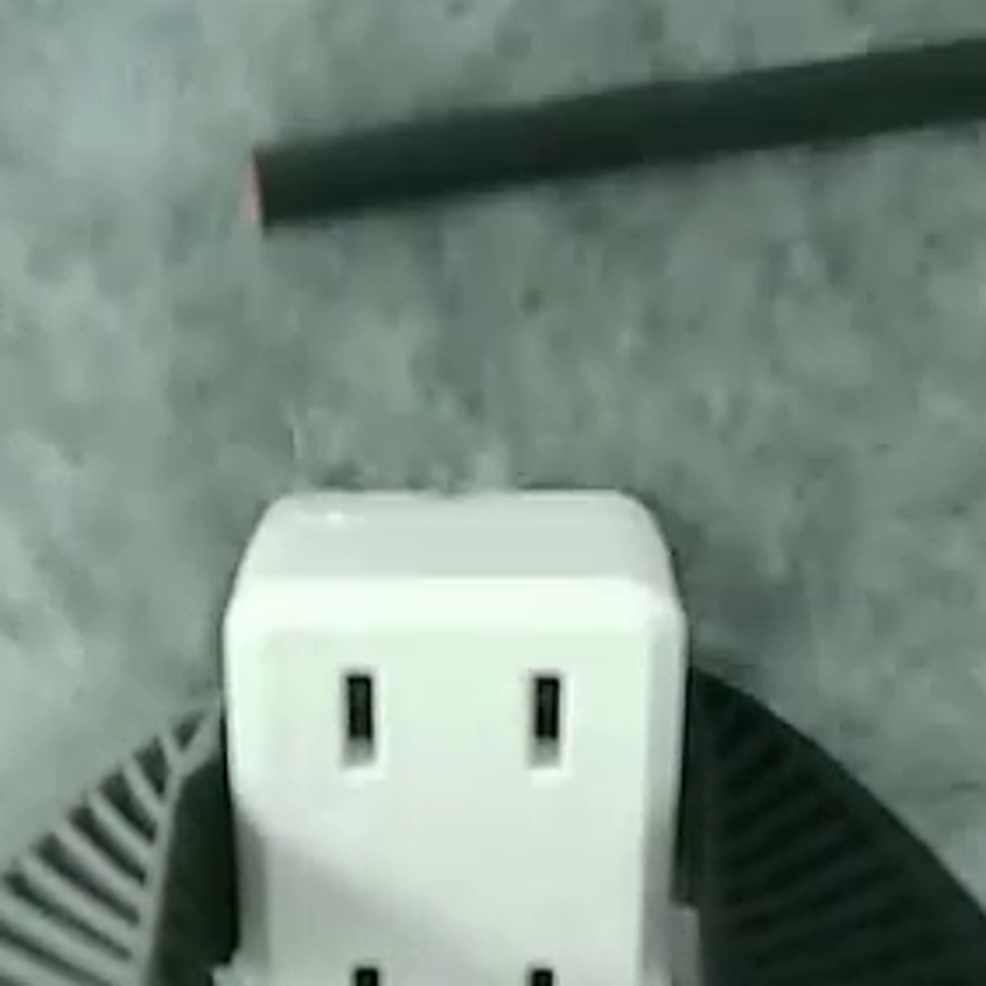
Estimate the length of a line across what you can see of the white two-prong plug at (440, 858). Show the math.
Physical span ≈ 2.6 cm
Endpoints: (239, 858), (669, 858)
Span in pixels = 669 - 239 = 430 px
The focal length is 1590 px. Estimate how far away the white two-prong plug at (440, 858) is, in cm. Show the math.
Distance from the camera = focal length * physical span / span in pixels = 1590 * 2.6 / 430 = 9.6 cm
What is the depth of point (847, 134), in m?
0.10
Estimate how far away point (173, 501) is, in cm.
10.5
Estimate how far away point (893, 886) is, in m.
0.09
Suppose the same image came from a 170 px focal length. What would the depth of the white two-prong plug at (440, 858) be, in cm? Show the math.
Distance from the camera = focal length * physical span / span in pixels = 170 * 2.6 / 430 = 1.0 cm
